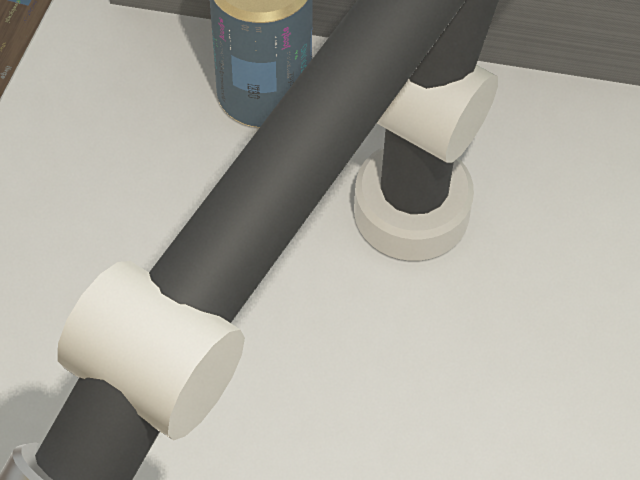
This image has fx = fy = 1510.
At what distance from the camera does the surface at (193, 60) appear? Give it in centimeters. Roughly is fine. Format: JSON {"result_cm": 107}
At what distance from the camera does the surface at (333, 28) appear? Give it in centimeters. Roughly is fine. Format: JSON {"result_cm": 107}
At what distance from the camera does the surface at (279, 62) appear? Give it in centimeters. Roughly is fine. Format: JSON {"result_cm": 98}
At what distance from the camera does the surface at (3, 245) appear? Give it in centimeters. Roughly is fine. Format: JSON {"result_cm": 99}
